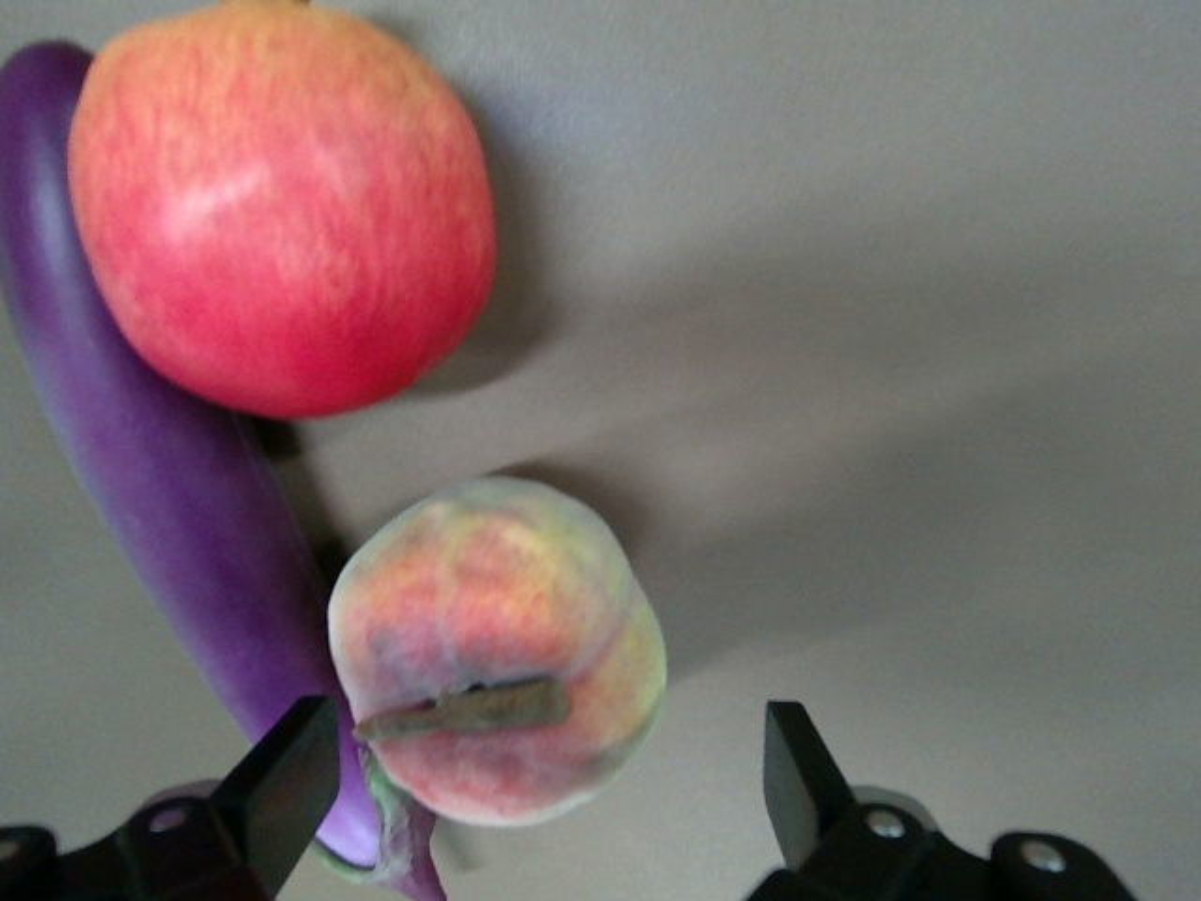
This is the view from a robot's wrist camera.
For a robot that picked up the red-yellow pomegranate located at (x=282, y=196), which way would it carry it to reach the peach located at (x=498, y=586), left or right in the frame?

Right.

To drag the red-yellow pomegranate located at (x=282, y=196) across to the peach located at (x=498, y=586), does it go up or down in the image?

Down.

Would the peach located at (x=498, y=586) turn out too wide for fingers spreading to 10cm? Answer yes or no.

No.

